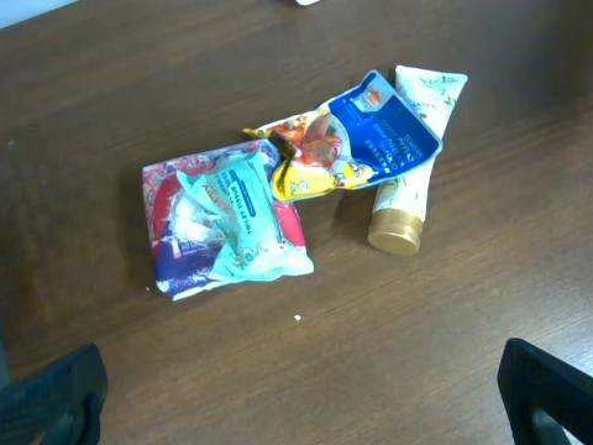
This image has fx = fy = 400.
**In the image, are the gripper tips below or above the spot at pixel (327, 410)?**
above

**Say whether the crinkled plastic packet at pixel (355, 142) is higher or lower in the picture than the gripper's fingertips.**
higher

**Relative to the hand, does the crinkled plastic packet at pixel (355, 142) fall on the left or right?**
right

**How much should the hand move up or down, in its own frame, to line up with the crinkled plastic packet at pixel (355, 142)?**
down: 0.030 meters

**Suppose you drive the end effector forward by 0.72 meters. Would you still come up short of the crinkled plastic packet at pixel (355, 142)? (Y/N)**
N

